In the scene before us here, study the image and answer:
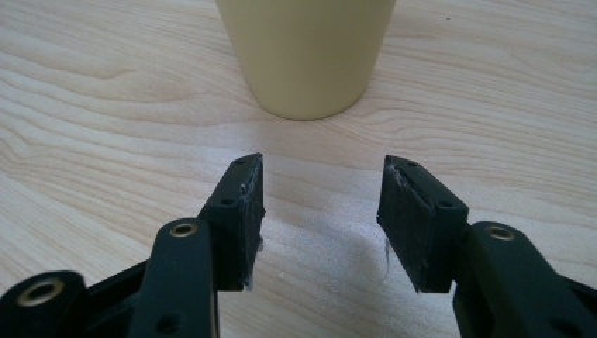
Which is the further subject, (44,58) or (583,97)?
(44,58)

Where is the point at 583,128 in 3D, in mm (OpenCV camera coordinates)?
(138, -19, 147)

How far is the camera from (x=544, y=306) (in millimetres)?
49

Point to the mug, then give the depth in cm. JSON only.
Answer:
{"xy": [310, 52], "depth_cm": 11.8}

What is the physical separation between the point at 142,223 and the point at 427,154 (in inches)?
5.24

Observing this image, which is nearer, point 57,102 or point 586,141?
point 586,141

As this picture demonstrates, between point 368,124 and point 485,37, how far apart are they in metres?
0.10

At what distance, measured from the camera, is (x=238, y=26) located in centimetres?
11.8

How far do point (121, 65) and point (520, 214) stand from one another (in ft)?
0.75

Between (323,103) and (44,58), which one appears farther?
(44,58)

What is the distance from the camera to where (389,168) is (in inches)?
3.84

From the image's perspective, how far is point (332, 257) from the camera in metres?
0.12

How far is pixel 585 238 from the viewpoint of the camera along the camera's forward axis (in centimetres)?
12.1

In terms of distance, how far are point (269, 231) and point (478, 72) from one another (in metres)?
0.14

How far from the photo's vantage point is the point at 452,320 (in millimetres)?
108

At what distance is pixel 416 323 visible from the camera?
0.354ft

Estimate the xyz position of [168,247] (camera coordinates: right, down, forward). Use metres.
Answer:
(-0.027, 0.016, 0.063)

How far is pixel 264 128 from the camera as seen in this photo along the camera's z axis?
0.16 meters
